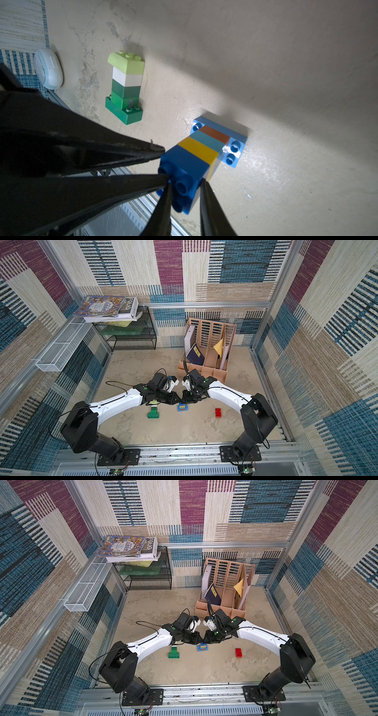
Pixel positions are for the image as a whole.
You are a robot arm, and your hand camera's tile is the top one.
[request] Gripper-frame vertical error to the dark blue brick located at 184,163 in centimeters? A rough figure will do.
[reply] 2 up
